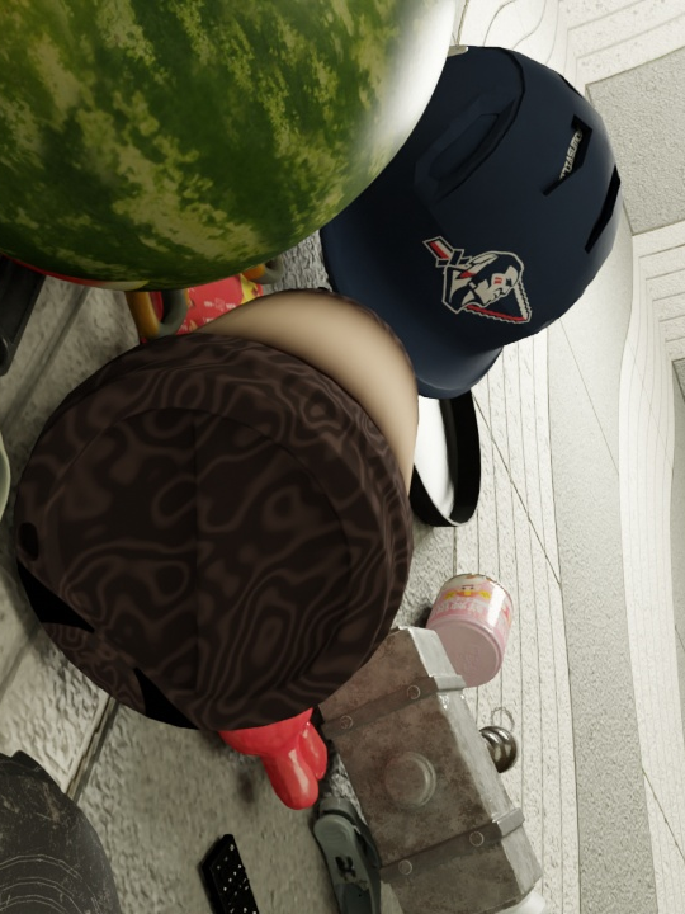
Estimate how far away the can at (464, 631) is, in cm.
95.7
